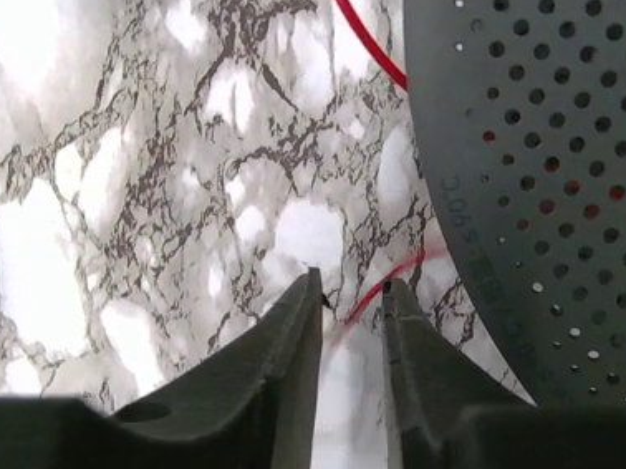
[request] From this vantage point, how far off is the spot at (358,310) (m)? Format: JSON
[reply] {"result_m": 0.18}
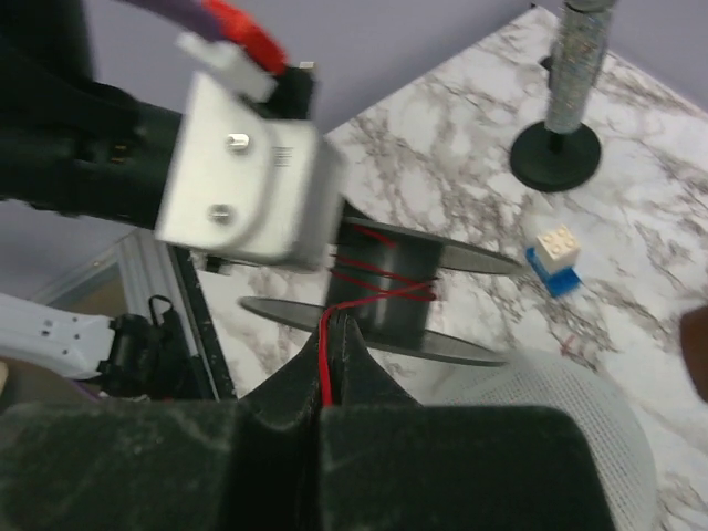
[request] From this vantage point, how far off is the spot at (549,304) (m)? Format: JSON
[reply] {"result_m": 0.51}
